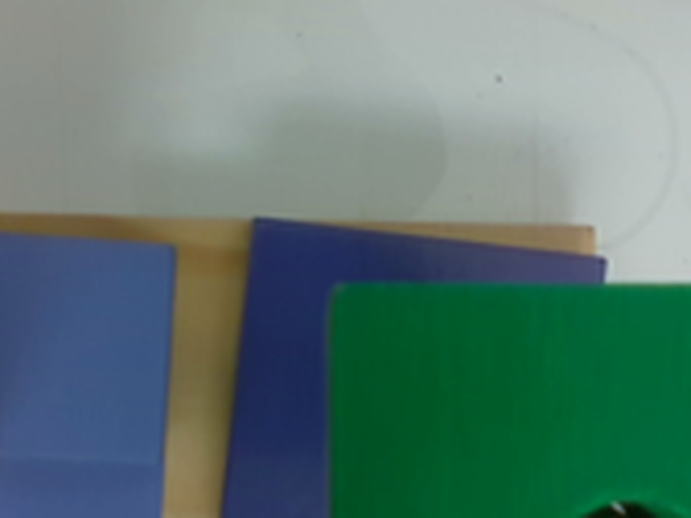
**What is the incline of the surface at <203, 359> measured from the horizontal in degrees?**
around 6°

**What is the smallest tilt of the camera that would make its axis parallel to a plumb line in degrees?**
around 6°

